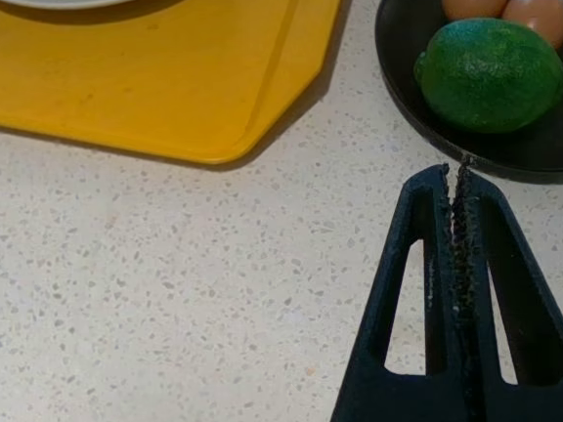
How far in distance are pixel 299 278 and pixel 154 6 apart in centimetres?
21.8

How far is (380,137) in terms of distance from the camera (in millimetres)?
384

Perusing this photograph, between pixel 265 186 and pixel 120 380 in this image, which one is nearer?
pixel 120 380

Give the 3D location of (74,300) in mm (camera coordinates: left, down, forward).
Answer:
(104, 46, 345)

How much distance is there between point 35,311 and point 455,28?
0.27 meters

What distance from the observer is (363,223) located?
356 millimetres

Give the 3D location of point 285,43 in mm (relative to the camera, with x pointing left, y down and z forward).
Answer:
(-4, -101, 385)

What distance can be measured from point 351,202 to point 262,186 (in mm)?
52

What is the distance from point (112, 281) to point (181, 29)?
176 mm

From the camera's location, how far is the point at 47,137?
0.39m

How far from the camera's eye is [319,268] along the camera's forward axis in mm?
345

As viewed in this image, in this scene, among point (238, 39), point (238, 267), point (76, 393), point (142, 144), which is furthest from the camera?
point (238, 39)

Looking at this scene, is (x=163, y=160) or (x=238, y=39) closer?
(x=163, y=160)

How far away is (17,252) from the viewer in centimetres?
36.0

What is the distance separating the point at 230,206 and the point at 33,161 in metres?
0.12

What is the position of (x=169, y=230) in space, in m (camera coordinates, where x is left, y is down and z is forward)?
(0.060, 0.011, 0.361)

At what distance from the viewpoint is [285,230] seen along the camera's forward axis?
357 mm

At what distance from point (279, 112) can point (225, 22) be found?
98 mm

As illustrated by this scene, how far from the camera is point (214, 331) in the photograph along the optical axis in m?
0.33

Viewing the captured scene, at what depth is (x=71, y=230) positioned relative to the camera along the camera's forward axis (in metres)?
0.36

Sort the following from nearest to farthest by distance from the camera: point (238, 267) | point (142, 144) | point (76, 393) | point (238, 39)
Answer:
point (76, 393) < point (238, 267) < point (142, 144) < point (238, 39)

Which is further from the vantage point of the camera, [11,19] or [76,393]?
[11,19]

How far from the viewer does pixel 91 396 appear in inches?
12.63
